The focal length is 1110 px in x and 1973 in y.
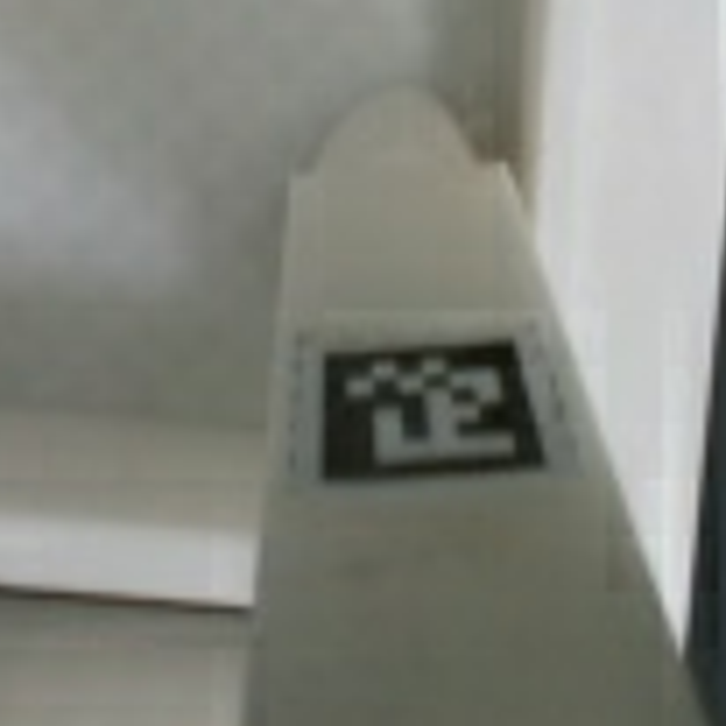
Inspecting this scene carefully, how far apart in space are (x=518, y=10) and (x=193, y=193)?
5.7 centimetres

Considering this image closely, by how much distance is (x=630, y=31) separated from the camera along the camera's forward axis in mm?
156

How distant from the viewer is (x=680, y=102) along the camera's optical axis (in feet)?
0.52

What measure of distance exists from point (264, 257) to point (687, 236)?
0.231 ft

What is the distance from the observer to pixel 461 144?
7.00 inches

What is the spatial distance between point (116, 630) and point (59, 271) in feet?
0.12

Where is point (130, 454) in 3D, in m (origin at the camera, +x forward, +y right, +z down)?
(0.188, -0.039, 0.009)

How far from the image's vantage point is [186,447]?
190mm

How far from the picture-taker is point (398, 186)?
0.14 m

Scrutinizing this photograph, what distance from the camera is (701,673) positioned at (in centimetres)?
20.6

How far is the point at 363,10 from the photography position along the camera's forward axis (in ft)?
0.60

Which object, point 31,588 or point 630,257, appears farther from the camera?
point 31,588

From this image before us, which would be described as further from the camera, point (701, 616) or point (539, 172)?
point (701, 616)

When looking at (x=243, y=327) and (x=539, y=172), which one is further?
(x=243, y=327)

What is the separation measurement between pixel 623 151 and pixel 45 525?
95mm

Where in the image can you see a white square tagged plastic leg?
(468,708)

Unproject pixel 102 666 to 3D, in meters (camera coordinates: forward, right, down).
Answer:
(0.190, -0.044, 0.029)

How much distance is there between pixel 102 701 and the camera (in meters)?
0.19
